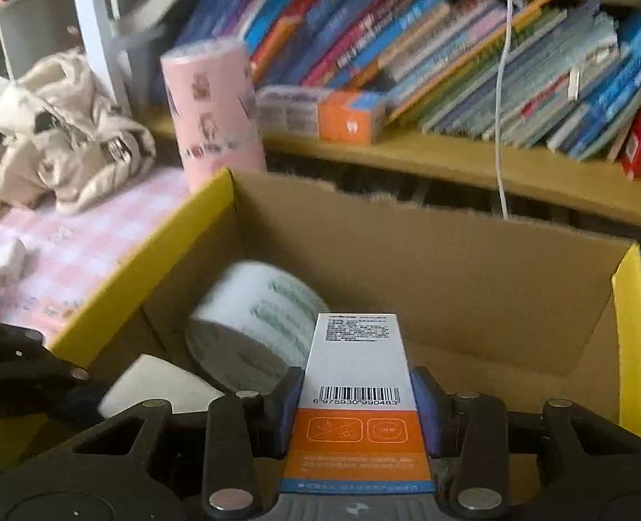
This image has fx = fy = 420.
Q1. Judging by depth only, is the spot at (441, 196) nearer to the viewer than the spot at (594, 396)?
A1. No

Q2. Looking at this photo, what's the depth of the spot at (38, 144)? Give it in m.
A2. Around 0.440 m

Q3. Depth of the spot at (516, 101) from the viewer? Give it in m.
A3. Around 0.376 m

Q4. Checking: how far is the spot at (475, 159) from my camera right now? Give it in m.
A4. Around 0.395 m

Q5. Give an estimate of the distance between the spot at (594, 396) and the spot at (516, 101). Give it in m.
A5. Around 0.315 m

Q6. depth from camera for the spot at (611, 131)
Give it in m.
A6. Around 0.350 m

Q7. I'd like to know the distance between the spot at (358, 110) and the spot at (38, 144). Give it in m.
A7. Around 0.400 m

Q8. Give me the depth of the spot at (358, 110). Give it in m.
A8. Around 0.408 m

